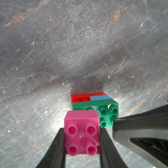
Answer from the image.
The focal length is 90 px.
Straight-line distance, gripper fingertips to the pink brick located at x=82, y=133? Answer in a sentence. The separation between the fingertips and the pink brick located at x=82, y=133 measures 1.6 centimetres.
